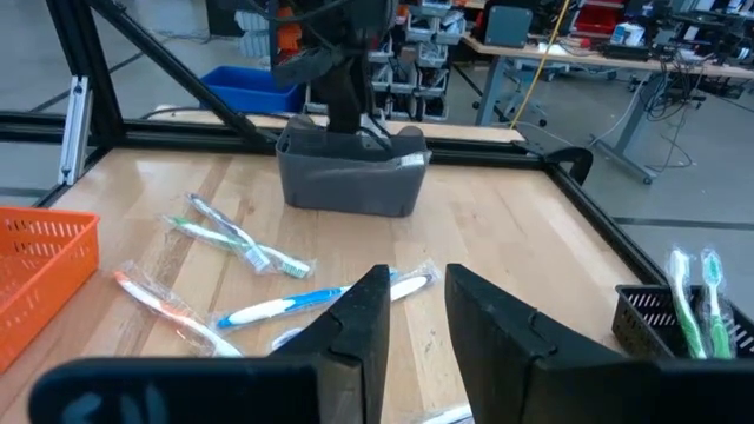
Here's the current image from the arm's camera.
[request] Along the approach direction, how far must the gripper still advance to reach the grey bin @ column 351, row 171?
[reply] 37.0 cm
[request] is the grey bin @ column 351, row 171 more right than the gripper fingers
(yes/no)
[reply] No
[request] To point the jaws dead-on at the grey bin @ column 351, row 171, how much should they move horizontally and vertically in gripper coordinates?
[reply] 4.6 cm to the left, 6.2 cm down
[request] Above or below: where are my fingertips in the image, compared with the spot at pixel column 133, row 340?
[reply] Above
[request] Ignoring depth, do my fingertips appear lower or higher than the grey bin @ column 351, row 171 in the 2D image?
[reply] Lower
